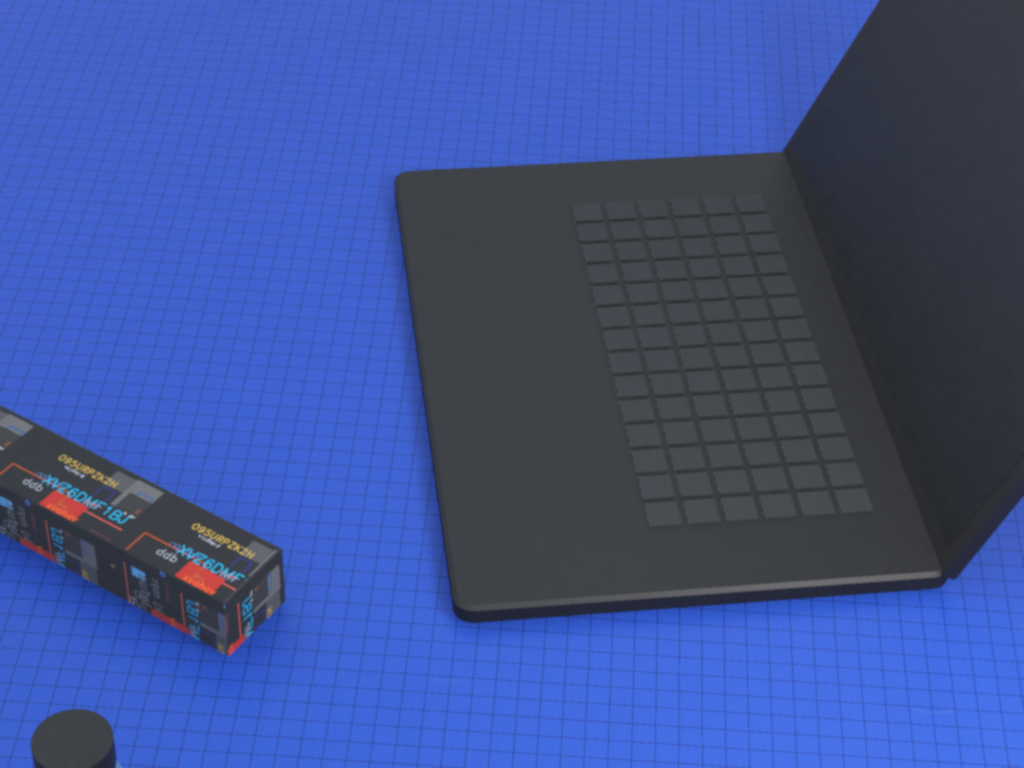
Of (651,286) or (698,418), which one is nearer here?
(698,418)

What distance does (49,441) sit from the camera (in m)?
1.05

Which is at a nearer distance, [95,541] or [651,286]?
[95,541]

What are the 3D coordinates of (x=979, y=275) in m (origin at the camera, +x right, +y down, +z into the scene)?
(0.230, -0.053, 1.068)

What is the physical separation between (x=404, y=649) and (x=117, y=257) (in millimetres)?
337

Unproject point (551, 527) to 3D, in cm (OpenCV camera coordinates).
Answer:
(1.9, 6.9, 104.9)

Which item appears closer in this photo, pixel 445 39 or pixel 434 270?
pixel 434 270

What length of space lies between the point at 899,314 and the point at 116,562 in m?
0.42

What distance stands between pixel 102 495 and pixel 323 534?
0.11 m

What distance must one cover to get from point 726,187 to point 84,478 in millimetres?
432

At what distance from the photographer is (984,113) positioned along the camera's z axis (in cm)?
110.2

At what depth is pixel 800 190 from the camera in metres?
1.26

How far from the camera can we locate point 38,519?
1024mm

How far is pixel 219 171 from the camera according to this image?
1.28 m

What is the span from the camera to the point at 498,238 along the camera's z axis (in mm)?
1221

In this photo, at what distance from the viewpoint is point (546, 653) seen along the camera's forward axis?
39.50 inches

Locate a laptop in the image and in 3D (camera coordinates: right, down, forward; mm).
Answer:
(737, 345), at (120, -20, 1154)

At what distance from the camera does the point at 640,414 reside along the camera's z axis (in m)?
1.11
